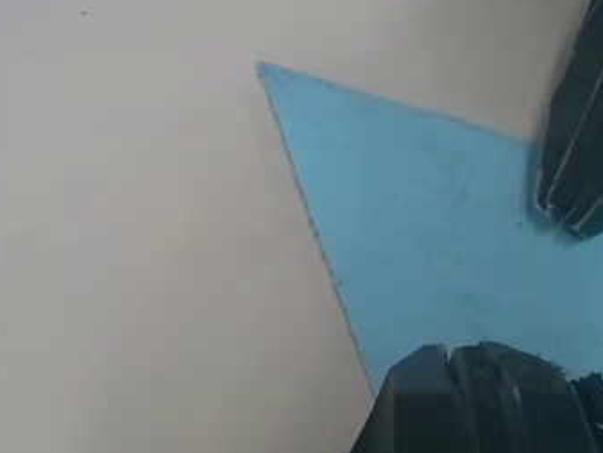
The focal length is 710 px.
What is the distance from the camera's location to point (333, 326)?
0.100 meters

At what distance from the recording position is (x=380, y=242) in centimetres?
10.6

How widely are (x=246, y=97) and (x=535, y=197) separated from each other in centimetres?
5.2

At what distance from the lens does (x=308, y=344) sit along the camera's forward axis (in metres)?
0.099

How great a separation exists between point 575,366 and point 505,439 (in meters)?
0.031

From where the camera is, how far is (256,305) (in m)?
0.103

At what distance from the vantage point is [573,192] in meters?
0.096

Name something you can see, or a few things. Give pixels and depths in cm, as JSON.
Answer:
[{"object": "blue paper", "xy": [586, 310], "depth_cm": 9.2}]

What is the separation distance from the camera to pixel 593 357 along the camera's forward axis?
0.088 metres

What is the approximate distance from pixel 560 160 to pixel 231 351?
0.177 feet

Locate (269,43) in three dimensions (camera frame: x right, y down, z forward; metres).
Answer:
(-0.005, -0.032, 0.132)

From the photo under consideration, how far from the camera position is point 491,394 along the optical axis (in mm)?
69

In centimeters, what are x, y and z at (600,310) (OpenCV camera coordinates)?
(4.1, 1.1, 9.2)

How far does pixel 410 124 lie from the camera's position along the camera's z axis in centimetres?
11.5

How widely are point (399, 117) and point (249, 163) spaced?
25 millimetres
